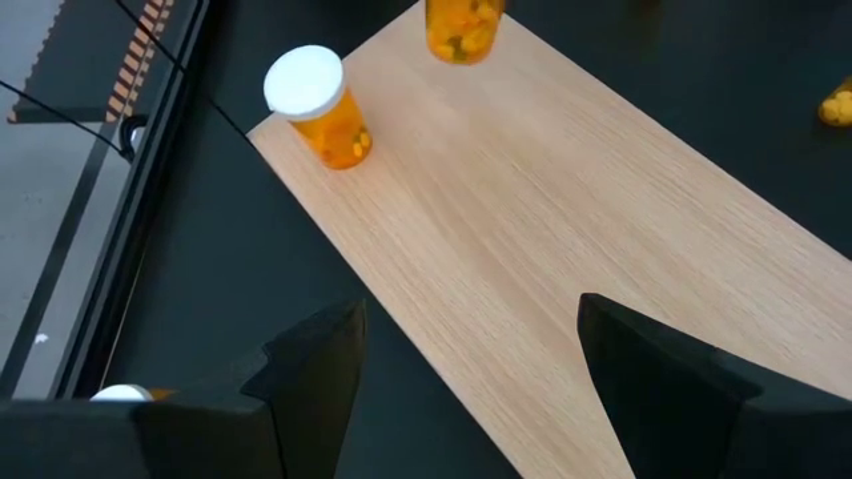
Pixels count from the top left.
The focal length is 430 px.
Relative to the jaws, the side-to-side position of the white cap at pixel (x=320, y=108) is 2.6 inches left.
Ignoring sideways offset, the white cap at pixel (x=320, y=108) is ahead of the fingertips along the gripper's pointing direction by 5.4 inches.
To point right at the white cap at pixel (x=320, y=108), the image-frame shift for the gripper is up.
